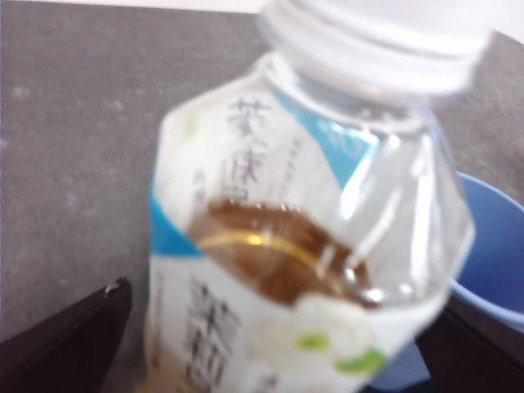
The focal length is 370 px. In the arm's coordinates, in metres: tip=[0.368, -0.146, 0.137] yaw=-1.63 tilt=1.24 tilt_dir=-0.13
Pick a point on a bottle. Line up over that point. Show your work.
Bottle: at (312, 224)
Going straight down, the gripper lands at: (271, 286)
Gap right in the image ≈ 0.019 m
Gap up in the image ≈ 0.036 m
Image right, in the arm's axes = (cos(yaw), sin(yaw)) = (cos(-1.63), sin(-1.63)) = (-0.059, -0.998)
Image up, in the arm's axes = (-sin(yaw), cos(yaw)) = (0.998, -0.059)
Move = gap right · image right + gap up · image up = 0.019 · (-0.059, -0.998) + 0.036 · (0.998, -0.059) = (0.035, -0.021) m
Goal = tip + move = (0.368, -0.146) + (0.035, -0.021) = (0.403, -0.167) m
Distance to move = √(0.035² + (-0.021)²) = 0.041 m
Already lined up (within 0.02 m)? 0.041 ≥ 0.02, so no
